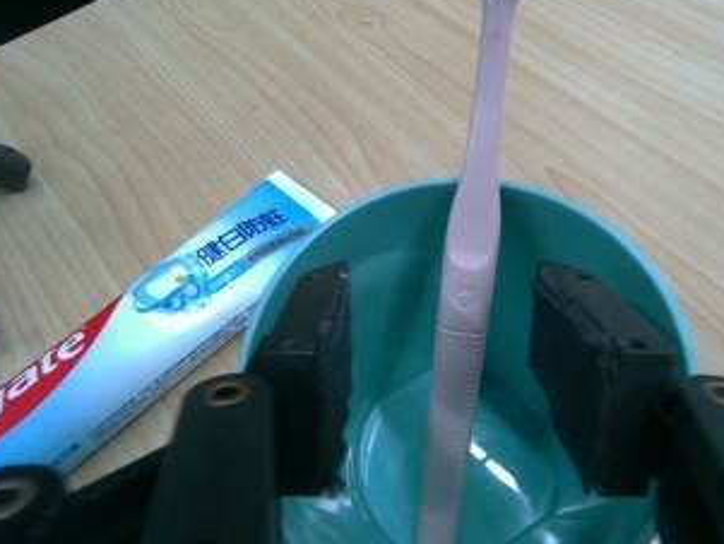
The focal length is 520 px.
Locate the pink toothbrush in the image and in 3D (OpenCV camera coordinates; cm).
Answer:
(467, 285), at (2.0, 0.2, 9.6)

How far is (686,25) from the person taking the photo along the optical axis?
0.281m

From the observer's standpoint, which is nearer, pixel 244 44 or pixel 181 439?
pixel 181 439

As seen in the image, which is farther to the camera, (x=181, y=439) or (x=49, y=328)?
(x=49, y=328)

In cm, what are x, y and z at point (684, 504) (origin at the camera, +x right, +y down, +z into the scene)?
(4.1, 2.9, 6.3)

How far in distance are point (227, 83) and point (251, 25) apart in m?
0.055

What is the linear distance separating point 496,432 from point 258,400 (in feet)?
0.439

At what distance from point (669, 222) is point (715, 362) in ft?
0.212

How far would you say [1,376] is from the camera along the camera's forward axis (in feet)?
0.763

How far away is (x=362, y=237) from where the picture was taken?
0.124 m

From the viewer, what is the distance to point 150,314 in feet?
0.669

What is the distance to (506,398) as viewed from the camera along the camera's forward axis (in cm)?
18.1

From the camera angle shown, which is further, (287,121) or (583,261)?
(287,121)

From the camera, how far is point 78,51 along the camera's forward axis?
0.351 metres

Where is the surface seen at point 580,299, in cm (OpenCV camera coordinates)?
(3.6, 0.5, 8.4)

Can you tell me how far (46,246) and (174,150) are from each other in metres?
0.079

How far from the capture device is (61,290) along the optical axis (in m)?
0.252

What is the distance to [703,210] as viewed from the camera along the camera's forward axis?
219 millimetres
